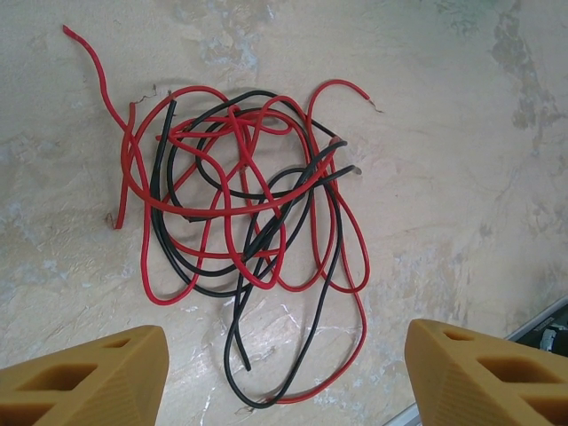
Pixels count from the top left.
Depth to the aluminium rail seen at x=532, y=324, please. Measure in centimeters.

Depth: 41.5 centimeters.

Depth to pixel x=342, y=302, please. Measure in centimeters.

Depth: 27.2 centimeters.

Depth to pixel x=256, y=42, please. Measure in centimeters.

Depth: 24.8 centimeters.

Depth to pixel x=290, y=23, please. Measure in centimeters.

Depth: 26.4 centimeters.

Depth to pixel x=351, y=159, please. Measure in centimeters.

Depth: 28.6 centimeters.

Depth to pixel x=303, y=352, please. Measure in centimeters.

Depth: 24.7 centimeters.

